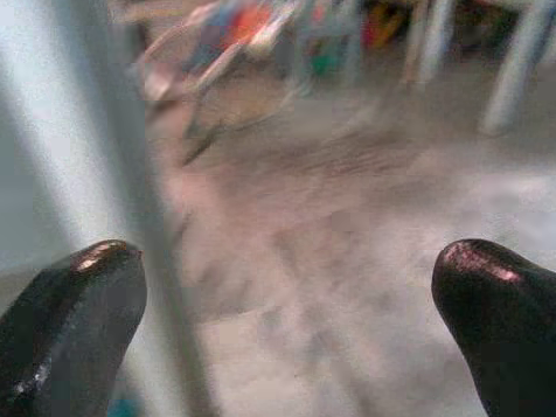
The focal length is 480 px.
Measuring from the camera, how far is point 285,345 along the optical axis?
0.992m

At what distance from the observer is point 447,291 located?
0.099 metres

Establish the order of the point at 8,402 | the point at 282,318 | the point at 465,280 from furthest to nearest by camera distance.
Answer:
the point at 282,318
the point at 465,280
the point at 8,402

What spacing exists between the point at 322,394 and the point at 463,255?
88.0cm

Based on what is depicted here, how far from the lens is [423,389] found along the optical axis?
2.987 feet

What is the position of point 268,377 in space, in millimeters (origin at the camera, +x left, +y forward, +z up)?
(19, 931, -337)

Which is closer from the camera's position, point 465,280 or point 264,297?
point 465,280

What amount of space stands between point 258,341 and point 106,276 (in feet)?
3.139

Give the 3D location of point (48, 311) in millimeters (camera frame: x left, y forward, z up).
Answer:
(33, 68, -15)

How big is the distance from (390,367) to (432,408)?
106mm

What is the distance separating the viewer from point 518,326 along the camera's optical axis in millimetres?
76

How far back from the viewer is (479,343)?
0.087 meters

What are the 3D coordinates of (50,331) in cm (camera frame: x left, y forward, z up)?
(3.2, 6.5, -1.7)

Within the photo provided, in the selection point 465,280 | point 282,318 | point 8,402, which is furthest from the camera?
point 282,318

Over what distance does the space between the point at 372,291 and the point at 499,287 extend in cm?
105.6

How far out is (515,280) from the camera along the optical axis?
8.1cm

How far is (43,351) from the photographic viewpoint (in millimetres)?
62

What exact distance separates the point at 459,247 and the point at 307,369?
2.950 ft

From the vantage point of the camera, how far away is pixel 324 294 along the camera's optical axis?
110.3cm

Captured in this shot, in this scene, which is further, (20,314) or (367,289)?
(367,289)

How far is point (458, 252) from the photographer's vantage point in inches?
3.97

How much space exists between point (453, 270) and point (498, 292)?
0.050ft
